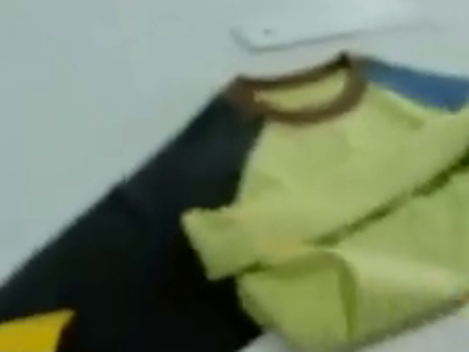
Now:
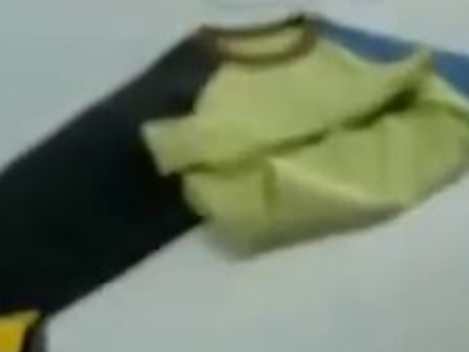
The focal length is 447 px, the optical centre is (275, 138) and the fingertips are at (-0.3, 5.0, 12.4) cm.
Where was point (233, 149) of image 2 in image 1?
[291, 239]
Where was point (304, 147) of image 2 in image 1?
[371, 224]
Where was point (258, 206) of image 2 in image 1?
[328, 308]
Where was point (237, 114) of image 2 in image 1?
[290, 190]
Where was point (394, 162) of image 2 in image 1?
out of view
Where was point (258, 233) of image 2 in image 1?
[331, 342]
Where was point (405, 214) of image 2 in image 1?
out of view
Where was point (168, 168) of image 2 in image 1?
[218, 271]
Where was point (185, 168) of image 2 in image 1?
[239, 270]
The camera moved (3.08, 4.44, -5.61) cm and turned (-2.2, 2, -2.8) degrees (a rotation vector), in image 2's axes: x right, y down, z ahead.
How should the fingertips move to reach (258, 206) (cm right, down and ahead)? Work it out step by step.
Same point in image 1: (328, 308)
Lens distortion: too large to triangulate
Depth ~ 29.7 cm
Right of the camera = (x - centre x) * depth / focal length = (258 - 275) * 29.7 / 447 = -1.1 cm
Down from the camera = (y - centre y) * depth / focal length = (206 - 138) * 29.7 / 447 = 4.5 cm
From the fingertips = (right, down, depth) - fingertips = (-1.1, 4.5, 29.7) - (-0.3, 5.0, 12.4) = (-0.8, -0.5, 17.3) cm
Is that point where the fingertips would close? no
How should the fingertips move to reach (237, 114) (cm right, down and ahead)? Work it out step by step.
Same point in image 1: (290, 190)
Lens distortion: small
Corrected for the turn = (290, 190) rotated by (2.2, -2, 2.8) degrees = (272, 173)
Parallax in y = 173 - 114 = 59 px
Pixels from centre = 173 - 138 = 35 px
Depth = (focal length * move down - pixels from centre * move ahead) / parallax = (447 * 4.44 - 35 * (-5.61)) / 59 = (1984.68 - (-196.35)) / 59 = 2181.03 / 59 = 37.0 cm
Right of the camera = (x - centre x) * depth / focal length = (237 - 275) * 37.0 / 447 = -3.1 cm
Down from the camera = (y - centre y) * depth / focal length = (114 - 138) * 37.0 / 447 = -2.0 cm
From the fingertips = (right, down, depth) - fingertips = (-3.1, -2.0, 37.0) - (-0.3, 5.0, 12.4) = (-2.8, -7.0, 24.6) cm
Is that point where the fingertips would close? no
